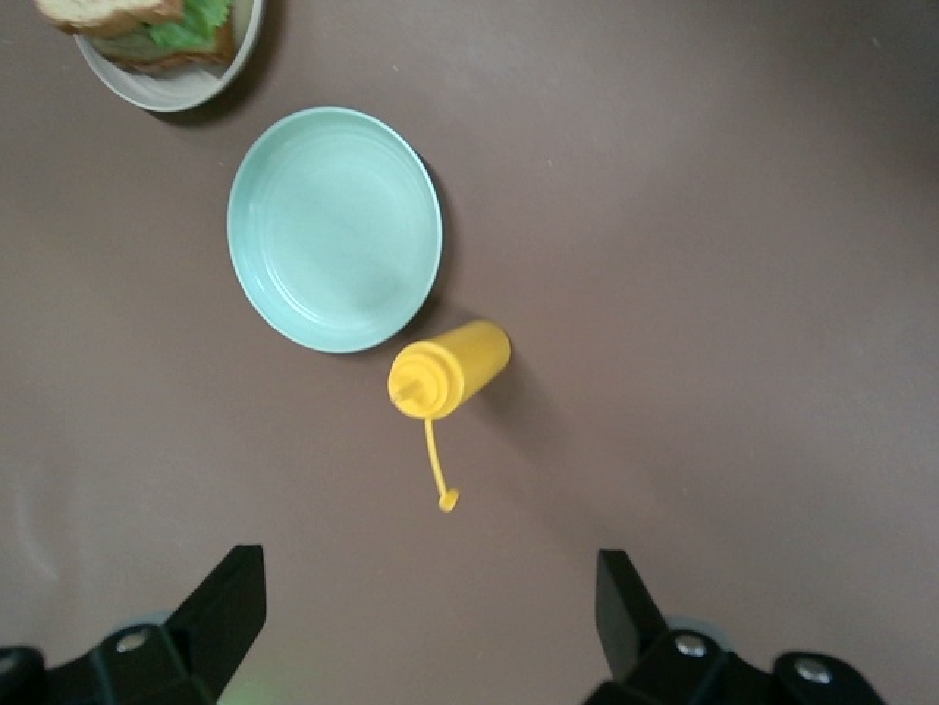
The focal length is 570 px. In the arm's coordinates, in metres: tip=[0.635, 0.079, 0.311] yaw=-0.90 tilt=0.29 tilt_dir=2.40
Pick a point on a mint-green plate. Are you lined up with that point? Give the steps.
Mint-green plate: pixel (333, 209)
Going straight down, the gripper lands at: (565, 368)
Offset right in the picture ≈ -0.198 m
Offset up in the picture ≈ 0.132 m
Picture right, in the arm's axes = (cos(yaw), sin(yaw)) = (cos(-0.90), sin(-0.90)) = (0.622, -0.783)
Picture up, in the arm's axes = (-sin(yaw), cos(yaw)) = (0.783, 0.622)
Move = offset right · picture right + offset up · picture up = -0.198 · (0.622, -0.783) + 0.132 · (0.783, 0.622) = (-0.020, 0.237) m
Target = tip + move = (0.635, 0.079) + (-0.020, 0.237) = (0.615, 0.316) m
Length of the move = √((-0.020)² + 0.237²) = 0.238 m
Lined up (within 0.02 m)? 0.238 ≥ 0.02, so no
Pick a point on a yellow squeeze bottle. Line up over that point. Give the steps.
Yellow squeeze bottle: pixel (442, 370)
Going straight down, the gripper lands at: (565, 368)
Offset right in the picture ≈ -0.053 m
Offset up in the picture ≈ 0.023 m
Picture right, in the arm's axes = (cos(yaw), sin(yaw)) = (cos(-0.90), sin(-0.90)) = (0.622, -0.783)
Picture up, in the arm's axes = (-sin(yaw), cos(yaw)) = (0.783, 0.622)
Move = offset right · picture right + offset up · picture up = -0.053 · (0.622, -0.783) + 0.023 · (0.783, 0.622) = (-0.015, 0.056) m
Target = tip + move = (0.635, 0.079) + (-0.015, 0.056) = (0.620, 0.135) m
Length of the move = √((-0.015)² + 0.056²) = 0.058 m
Lined up already (within 0.02 m)? 0.058 ≥ 0.02, so no
